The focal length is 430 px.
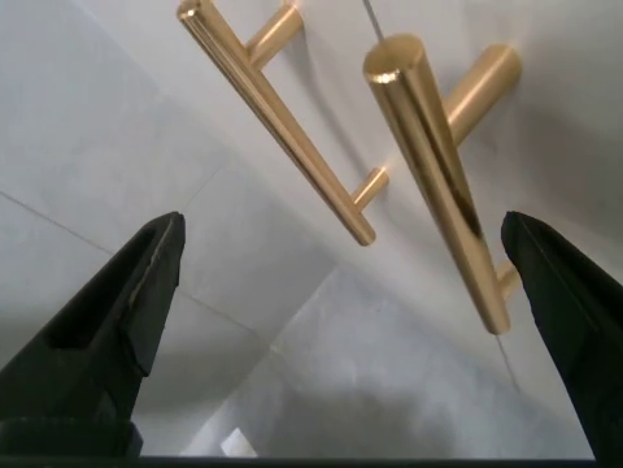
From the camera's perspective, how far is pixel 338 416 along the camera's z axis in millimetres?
783

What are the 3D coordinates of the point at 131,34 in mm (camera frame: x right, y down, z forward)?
(-179, -198, 418)

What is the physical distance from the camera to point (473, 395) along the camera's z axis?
669 millimetres

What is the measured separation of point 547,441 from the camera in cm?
59.8

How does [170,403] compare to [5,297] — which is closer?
[5,297]

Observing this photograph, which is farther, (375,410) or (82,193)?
(375,410)

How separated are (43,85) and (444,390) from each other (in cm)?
70.3

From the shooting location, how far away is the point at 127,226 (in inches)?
22.87

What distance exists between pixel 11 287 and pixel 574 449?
0.784 m

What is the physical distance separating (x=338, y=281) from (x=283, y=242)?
0.175 m

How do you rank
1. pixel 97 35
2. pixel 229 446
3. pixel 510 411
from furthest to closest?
pixel 229 446, pixel 510 411, pixel 97 35

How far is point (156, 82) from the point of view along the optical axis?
1.704 ft

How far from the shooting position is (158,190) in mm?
586

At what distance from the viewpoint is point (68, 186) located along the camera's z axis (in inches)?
20.22

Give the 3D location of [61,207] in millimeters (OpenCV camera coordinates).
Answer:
(-308, -33, 519)

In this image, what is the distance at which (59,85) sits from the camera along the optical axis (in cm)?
45.9

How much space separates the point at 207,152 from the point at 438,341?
0.492 metres

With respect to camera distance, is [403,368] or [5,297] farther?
[403,368]

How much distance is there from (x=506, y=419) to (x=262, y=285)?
0.455m

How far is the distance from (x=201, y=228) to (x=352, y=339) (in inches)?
14.48

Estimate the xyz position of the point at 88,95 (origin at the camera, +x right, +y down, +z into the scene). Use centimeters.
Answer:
(-25.6, -15.9, 48.4)

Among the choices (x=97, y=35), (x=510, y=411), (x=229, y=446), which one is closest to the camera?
(x=97, y=35)

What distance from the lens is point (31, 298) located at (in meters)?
0.557
